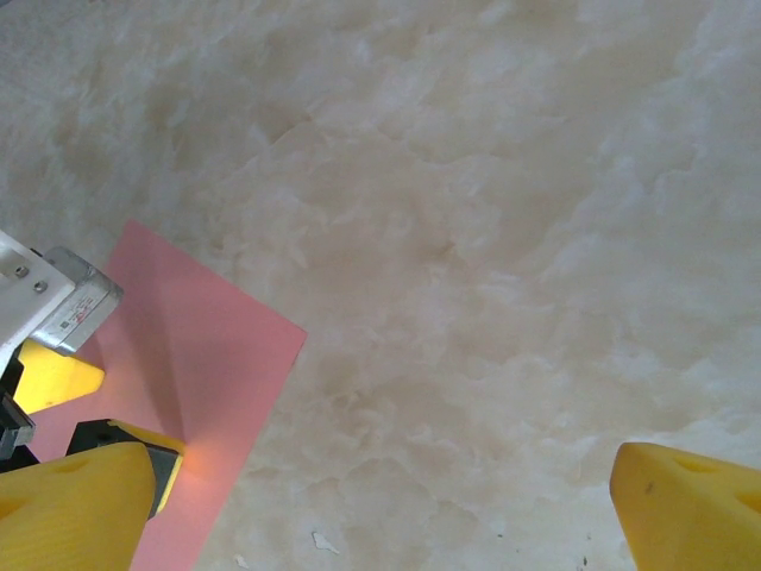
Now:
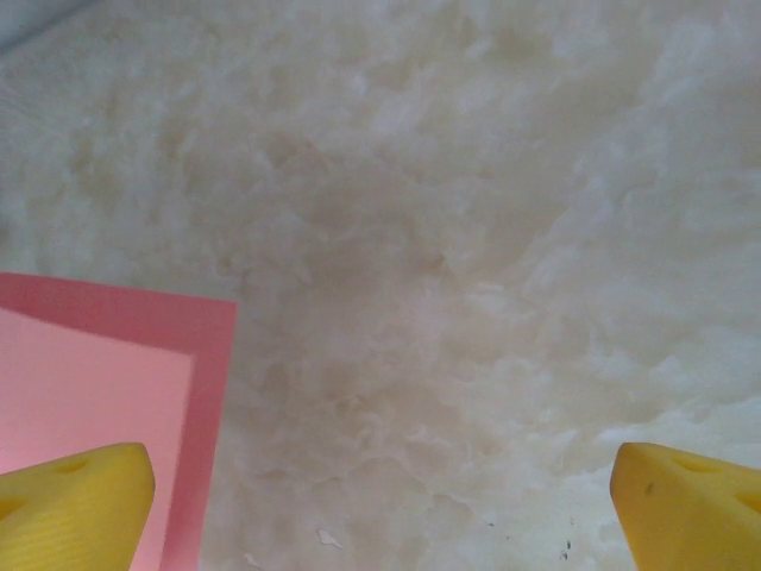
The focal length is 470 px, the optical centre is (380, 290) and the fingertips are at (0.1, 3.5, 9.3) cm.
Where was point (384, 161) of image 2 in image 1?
[388, 136]
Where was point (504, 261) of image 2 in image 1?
[520, 248]
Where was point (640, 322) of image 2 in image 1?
[670, 321]
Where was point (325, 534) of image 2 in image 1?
[320, 538]
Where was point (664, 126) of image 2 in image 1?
[704, 101]
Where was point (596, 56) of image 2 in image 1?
[627, 22]
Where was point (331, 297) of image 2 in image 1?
[329, 284]
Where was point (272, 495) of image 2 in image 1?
[265, 494]
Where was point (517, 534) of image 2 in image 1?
[528, 547]
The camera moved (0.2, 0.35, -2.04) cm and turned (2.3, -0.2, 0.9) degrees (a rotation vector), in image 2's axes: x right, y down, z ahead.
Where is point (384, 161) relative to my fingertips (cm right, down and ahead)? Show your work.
Same point in image 1: (388, 136)
Lens distortion: small
With the camera's turn undone = (388, 136) rotated by (-2.3, 0.2, -0.9) degrees = (387, 157)
Disparity in y = 157 − 161 = -4 px, too small to triangulate
Estimated depth ≈ 28.3 cm
Right of the camera = (x − centre x) × depth ÷ focal length = (384 − 380) × 28.3 ÷ 470 = 0.2 cm
Down from the camera = (y − centre y) × depth ÷ focal length = (161 − 290) × 28.3 ÷ 470 = -7.8 cm
From the fingertips = (right, down, depth) − fingertips = (0.2, -7.8, 28.3) − (0.1, 3.5, 9.3) = (0.1, -11.3, 19.0) cm
Would closing now pinch that exact spot? no
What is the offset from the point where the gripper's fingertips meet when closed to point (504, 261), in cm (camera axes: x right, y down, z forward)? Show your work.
Same point in image 1: (520, 248)
Lens distortion: small
With the camera's turn undone = (520, 248) rotated by (-2.3, 0.2, -0.9) degrees = (521, 265)
Disparity in x = 521 − 504 = 17 px
Pixels from centre = 521 − 380 = 141 px
Depth = (focal length × move right − pixels from centre × move ahead) ÷ disparity = (470 × 0.2 − 141 × (-2.04)) ÷ 17 = (94 − (-287.64)) ÷ 17 = 381.64 ÷ 17 = 22.4 cm
Right of the camera = (x − centre x) × depth ÷ focal length = (504 − 380) × 22.4 ÷ 470 = 5.9 cm
Down from the camera = (y − centre y) × depth ÷ focal length = (261 − 290) × 22.4 ÷ 470 = -1.4 cm
From the fingertips = (right, down, depth) − fingertips = (5.9, -1.4, 22.4) − (0.1, 3.5, 9.3) = (5.8, -4.9, 13.1) cm
Would closing now pinch that exact spot? no
